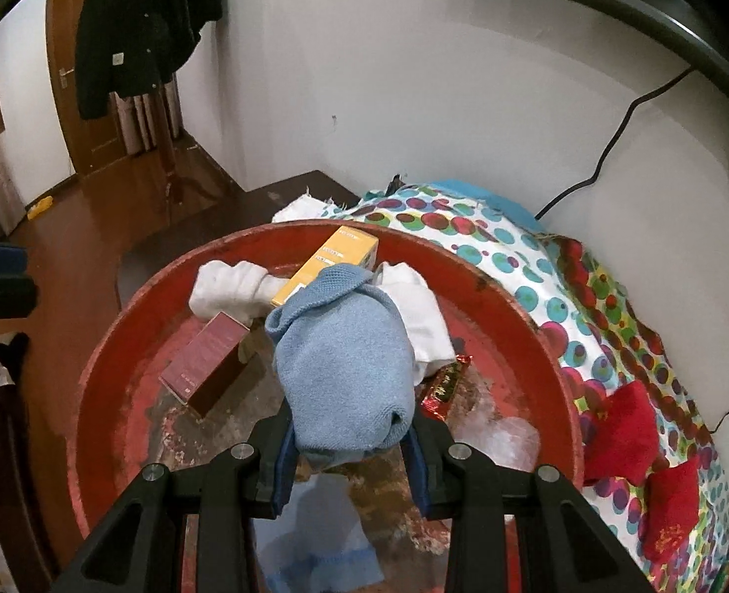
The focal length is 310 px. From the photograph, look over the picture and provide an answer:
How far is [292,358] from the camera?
4.06 inches

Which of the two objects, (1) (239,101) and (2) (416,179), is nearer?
(2) (416,179)

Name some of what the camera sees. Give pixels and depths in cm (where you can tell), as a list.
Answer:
- yellow box [332, 262]
- dark red box [208, 366]: 15.8 cm
- round red tray [104, 356]: 14.3 cm
- rolled blue sock [342, 366]: 9.3 cm
- red candy wrapper [444, 388]: 18.0 cm
- dotted cloth [501, 257]: 26.7 cm

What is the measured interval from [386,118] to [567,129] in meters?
0.300

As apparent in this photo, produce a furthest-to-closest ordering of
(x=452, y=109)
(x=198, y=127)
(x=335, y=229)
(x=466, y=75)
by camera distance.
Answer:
(x=198, y=127) → (x=452, y=109) → (x=466, y=75) → (x=335, y=229)

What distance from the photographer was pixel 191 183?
3.789ft

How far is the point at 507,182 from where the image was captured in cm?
34.7

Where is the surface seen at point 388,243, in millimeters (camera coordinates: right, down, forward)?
(20, -44, 247)

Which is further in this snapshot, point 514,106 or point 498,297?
point 514,106

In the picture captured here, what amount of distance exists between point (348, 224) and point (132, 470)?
0.244m

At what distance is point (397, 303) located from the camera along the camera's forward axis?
187 millimetres

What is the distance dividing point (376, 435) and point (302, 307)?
0.187 ft

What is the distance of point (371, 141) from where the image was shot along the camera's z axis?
507 mm

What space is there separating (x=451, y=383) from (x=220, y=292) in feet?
0.521

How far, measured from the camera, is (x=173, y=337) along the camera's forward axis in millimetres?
196

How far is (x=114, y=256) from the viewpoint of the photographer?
1069 mm

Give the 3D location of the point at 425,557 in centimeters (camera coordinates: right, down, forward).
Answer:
(3.8, 14.9, 12.5)

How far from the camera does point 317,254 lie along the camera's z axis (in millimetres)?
196
